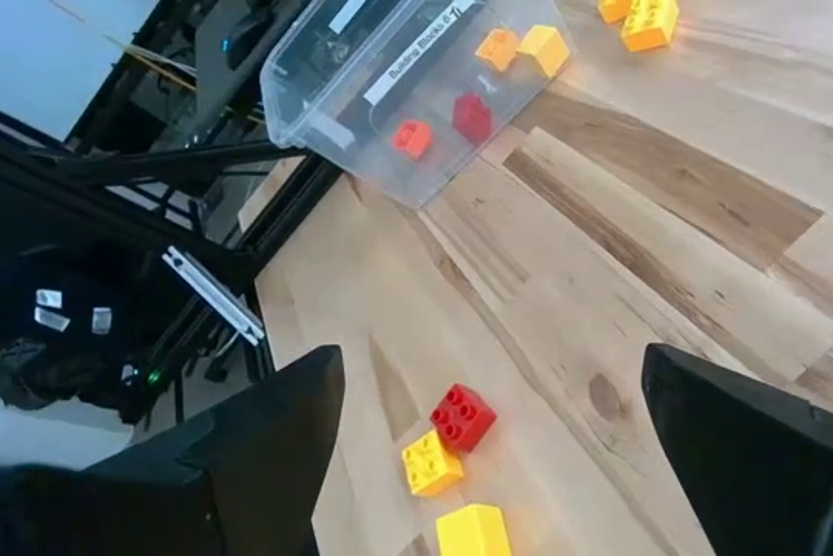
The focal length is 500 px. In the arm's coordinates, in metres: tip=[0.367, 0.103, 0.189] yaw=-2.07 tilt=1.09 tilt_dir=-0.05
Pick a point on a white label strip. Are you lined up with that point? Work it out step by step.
White label strip: pixel (434, 28)
Where the gripper would land if it went straight down: (740, 488)
Offset right in the picture ≈ -0.088 m
Offset up in the picture ≈ 0.311 m
Picture right, in the arm's axes = (cos(yaw), sin(yaw)) = (cos(-2.07), sin(-2.07)) = (-0.479, -0.878)
Picture up, in the arm's axes = (-sin(yaw), cos(yaw)) = (0.878, -0.479)
Move = offset right × picture right + offset up × picture up = -0.088 × (-0.479, -0.878) + 0.311 × (0.878, -0.479) = (0.315, -0.072) m
Goal = tip + move = (0.367, 0.103) + (0.315, -0.072) = (0.682, 0.031) m
Distance to move = √(0.315² + (-0.072)²) = 0.323 m
Lined up (within 0.02 m)? 0.323 ≥ 0.02, so no
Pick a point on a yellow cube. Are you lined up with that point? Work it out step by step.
Yellow cube: pixel (543, 47)
Where the gripper would land if it went straight down: (740, 488)
Offset right in the picture ≈ -0.042 m
Offset up in the picture ≈ 0.343 m
Picture right, in the arm's axes = (cos(yaw), sin(yaw)) = (cos(-2.07), sin(-2.07)) = (-0.479, -0.878)
Picture up, in the arm's axes = (-sin(yaw), cos(yaw)) = (0.878, -0.479)
Move = offset right × picture right + offset up × picture up = -0.042 × (-0.479, -0.878) + 0.343 × (0.878, -0.479) = (0.321, -0.127) m
Goal = tip + move = (0.367, 0.103) + (0.321, -0.127) = (0.688, -0.024) m
Distance to move = √(0.321² + (-0.127)²) = 0.345 m
Lined up (within 0.02 m)? 0.345 ≥ 0.02, so no
